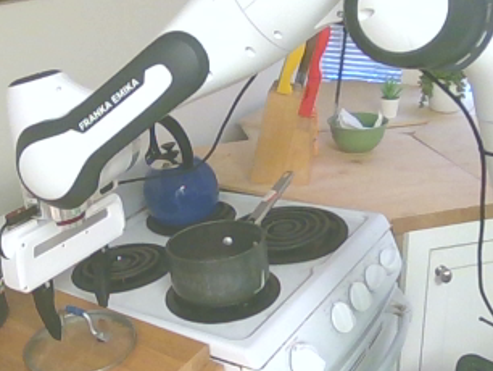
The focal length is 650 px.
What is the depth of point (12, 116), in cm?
78.1
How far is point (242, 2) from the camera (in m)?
0.61
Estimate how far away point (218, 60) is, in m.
0.62
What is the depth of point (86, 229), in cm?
88.3
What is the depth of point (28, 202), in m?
0.82
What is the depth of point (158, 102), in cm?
63.2
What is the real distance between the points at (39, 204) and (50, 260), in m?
0.08
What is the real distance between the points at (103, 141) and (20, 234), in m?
0.21
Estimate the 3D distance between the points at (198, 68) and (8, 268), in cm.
36.5
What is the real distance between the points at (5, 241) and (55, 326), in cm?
15.1
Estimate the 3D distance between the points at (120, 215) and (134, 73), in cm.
33.8
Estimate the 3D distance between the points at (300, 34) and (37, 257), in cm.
42.8
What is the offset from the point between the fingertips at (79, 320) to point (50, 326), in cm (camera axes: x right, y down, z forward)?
-3.1, 0.2, -4.2
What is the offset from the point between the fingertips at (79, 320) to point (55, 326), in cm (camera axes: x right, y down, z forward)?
-2.2, 0.0, -5.0
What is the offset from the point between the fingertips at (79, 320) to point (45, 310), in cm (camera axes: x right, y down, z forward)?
-3.3, -2.3, -5.9
